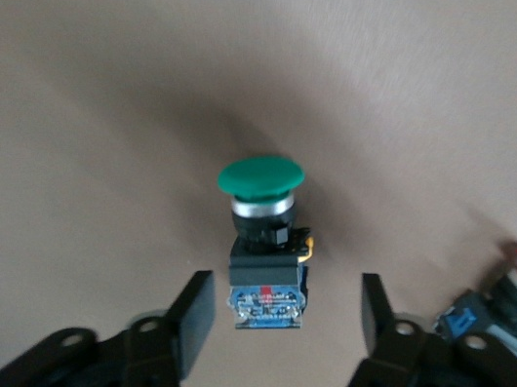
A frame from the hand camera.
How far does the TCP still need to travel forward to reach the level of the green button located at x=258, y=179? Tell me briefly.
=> About 0.8 centimeters, forward only.
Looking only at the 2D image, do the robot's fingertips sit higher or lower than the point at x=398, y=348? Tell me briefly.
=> The robot's fingertips are higher in the 2D image.
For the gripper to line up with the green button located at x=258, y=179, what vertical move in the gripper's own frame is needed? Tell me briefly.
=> Roughly 4.8 centimeters up.
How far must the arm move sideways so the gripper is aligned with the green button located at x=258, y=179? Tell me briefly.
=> Approximately 1.3 centimeters left.
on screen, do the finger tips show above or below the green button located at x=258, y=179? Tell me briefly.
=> The finger tips appear below the green button located at x=258, y=179 in the photo.
